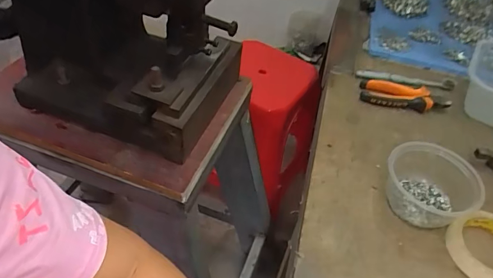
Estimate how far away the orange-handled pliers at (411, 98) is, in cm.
67.3
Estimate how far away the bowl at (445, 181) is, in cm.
50.9
